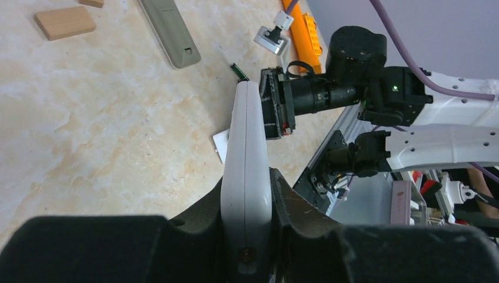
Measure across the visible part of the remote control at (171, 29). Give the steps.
True span ~ 4.6 cm
Endpoints: (157, 37), (184, 23)
Span in pixels = sqrt((184 - 157)**2 + (37 - 23)**2) = 30 px
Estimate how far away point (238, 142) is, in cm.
10.5
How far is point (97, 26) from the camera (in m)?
0.310
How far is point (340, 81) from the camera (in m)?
0.344
